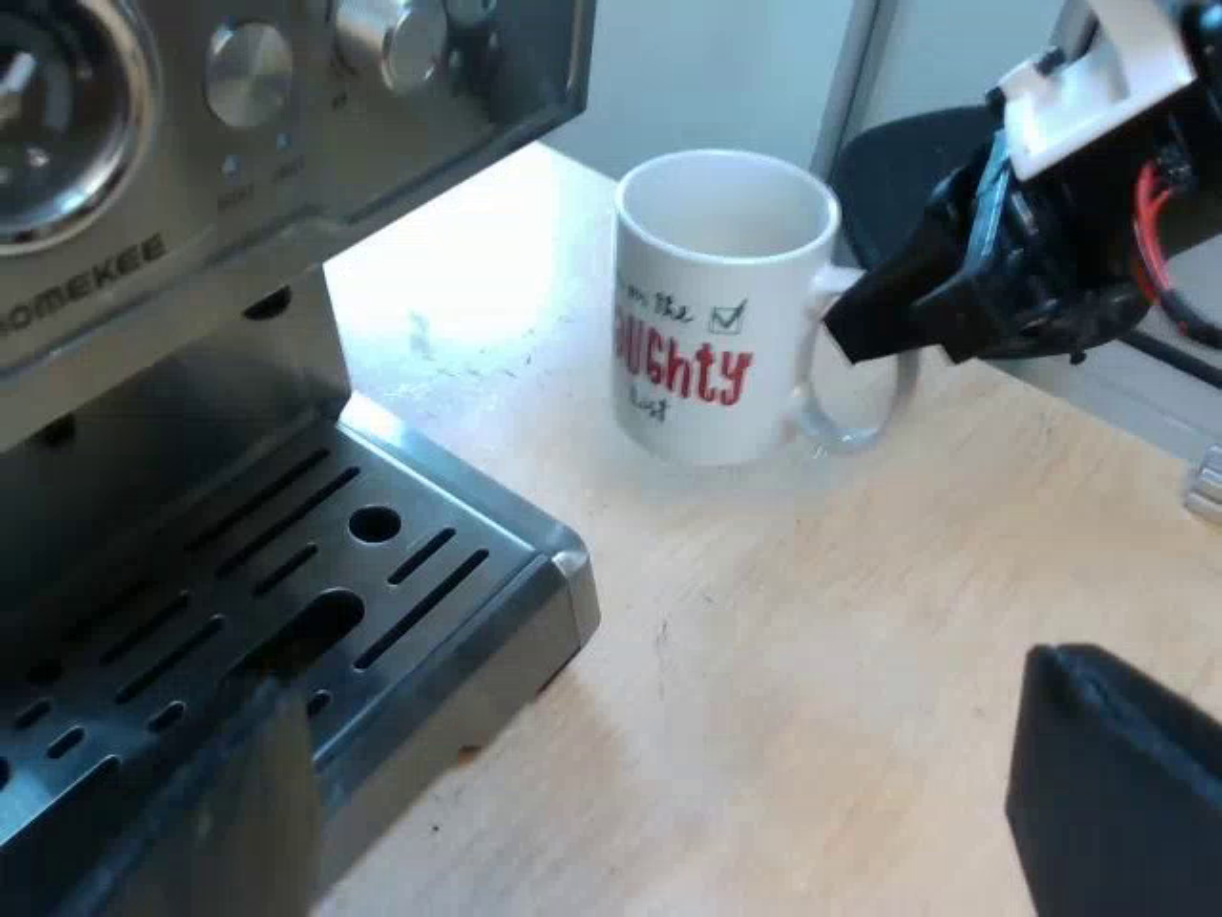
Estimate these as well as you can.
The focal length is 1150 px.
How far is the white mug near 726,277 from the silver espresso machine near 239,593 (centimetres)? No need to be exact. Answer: 20 centimetres
